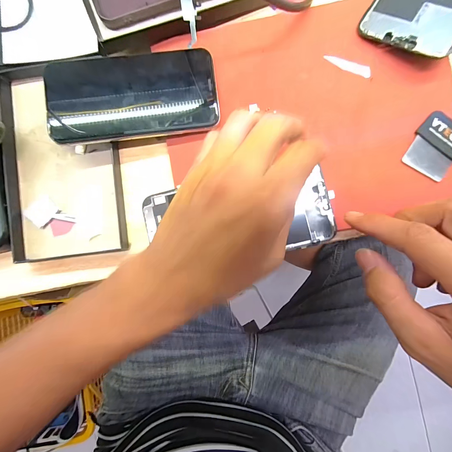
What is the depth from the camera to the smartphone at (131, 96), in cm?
20.5
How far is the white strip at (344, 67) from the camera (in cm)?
20.9
